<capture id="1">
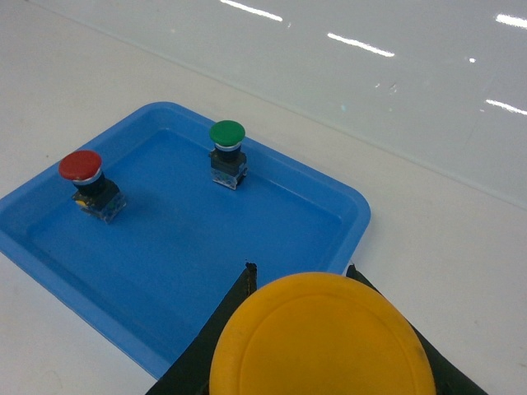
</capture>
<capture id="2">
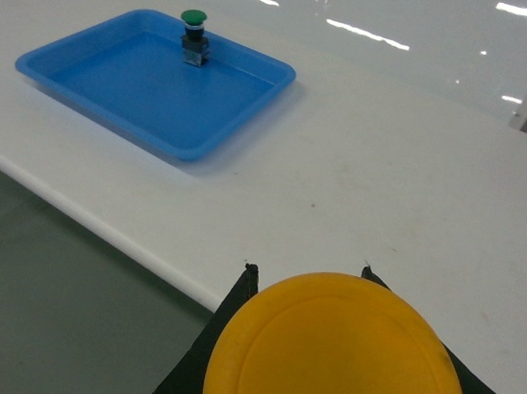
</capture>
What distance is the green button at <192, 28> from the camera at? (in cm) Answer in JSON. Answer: {"result_cm": 56.9}
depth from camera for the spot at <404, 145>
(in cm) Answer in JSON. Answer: {"result_cm": 53.5}
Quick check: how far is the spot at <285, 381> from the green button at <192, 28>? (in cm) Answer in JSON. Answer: {"result_cm": 59.1}
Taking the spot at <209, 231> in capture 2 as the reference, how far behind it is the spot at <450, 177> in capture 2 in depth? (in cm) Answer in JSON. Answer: {"result_cm": 9.4}
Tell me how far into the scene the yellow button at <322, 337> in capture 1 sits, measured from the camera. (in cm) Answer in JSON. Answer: {"result_cm": 6.4}
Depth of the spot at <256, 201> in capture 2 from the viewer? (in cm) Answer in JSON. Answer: {"result_cm": 44.0}
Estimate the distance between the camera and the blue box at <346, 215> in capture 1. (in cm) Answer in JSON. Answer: {"result_cm": 37.4}
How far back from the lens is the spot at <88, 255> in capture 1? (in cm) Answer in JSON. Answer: {"result_cm": 33.4}
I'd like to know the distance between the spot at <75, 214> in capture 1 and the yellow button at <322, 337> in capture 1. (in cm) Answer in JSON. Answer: {"result_cm": 37.5}
